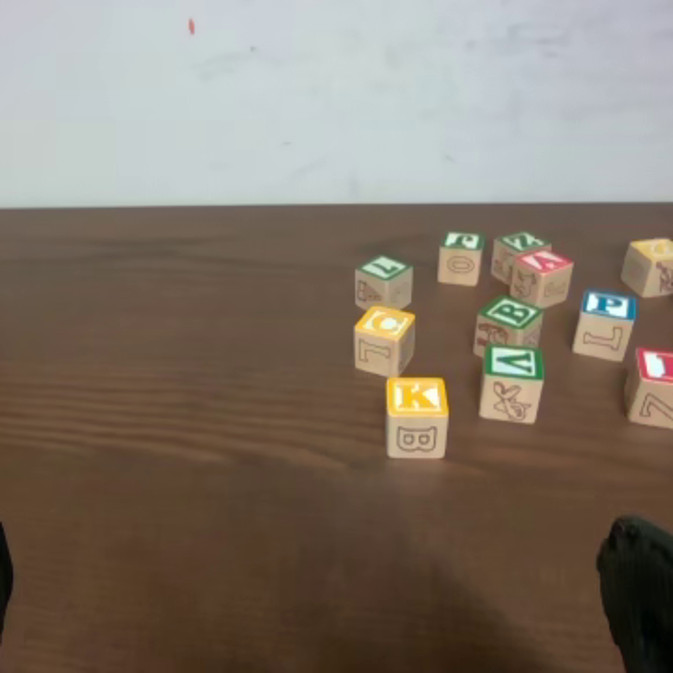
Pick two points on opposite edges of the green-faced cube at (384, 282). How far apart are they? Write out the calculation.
Real size ≈ 3.9 cm
Edges: (356, 282), (412, 282)
Size in the image = 412 - 356 = 56 px
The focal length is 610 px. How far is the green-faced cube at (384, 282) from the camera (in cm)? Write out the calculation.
Distance = focal length × real size / size in the image = 610 × 3.9 / 56 = 42.5 cm
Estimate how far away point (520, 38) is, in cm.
50.4
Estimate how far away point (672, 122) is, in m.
0.523
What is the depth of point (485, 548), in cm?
27.0
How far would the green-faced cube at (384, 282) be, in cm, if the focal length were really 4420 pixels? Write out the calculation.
Distance = focal length × real size / size in the image = 4420 × 3.9 / 56 = 307.8 cm
